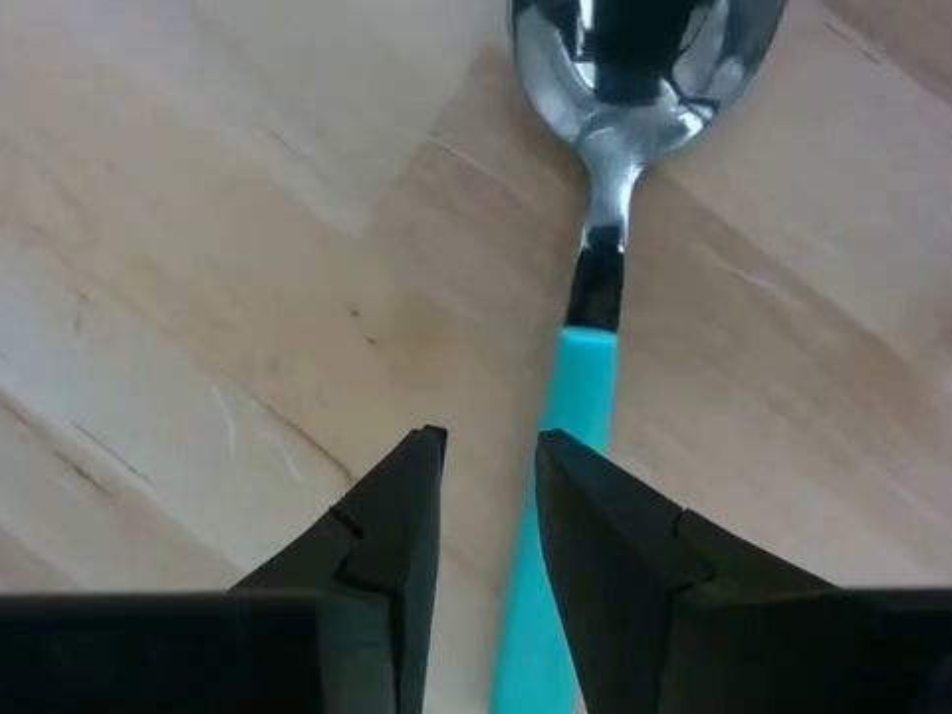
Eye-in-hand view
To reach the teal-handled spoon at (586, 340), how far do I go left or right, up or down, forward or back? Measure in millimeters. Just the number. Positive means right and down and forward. [15, -18, 12]
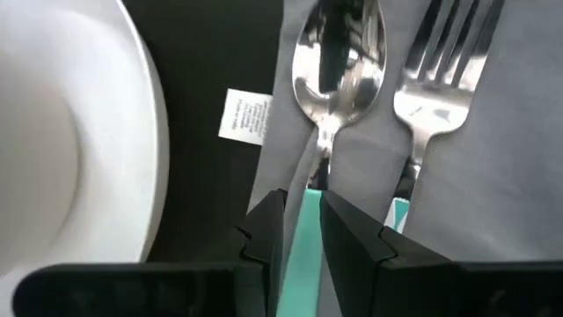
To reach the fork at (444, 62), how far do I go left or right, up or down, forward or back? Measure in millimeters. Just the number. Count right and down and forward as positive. [53, -52, 21]
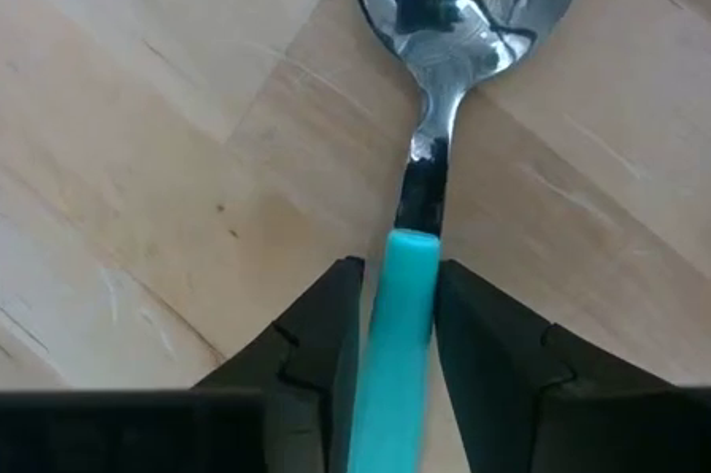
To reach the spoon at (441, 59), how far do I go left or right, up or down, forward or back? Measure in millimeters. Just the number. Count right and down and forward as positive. [4, -47, -3]
